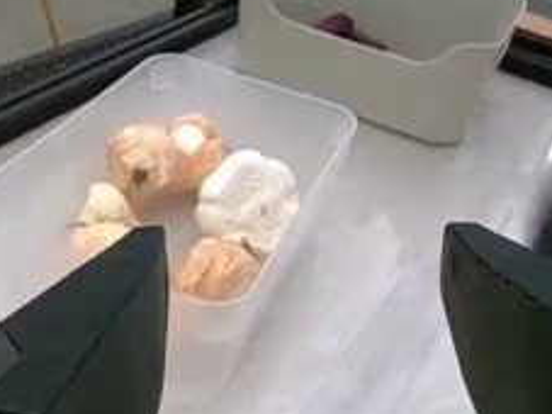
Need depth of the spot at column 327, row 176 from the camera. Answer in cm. 41.1 centimeters
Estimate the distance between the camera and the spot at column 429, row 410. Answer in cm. 36.4 centimeters
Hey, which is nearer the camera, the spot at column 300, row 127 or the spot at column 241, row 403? The spot at column 241, row 403
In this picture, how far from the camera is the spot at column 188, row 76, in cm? 46.4 centimeters
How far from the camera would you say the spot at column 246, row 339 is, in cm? 37.3 centimeters
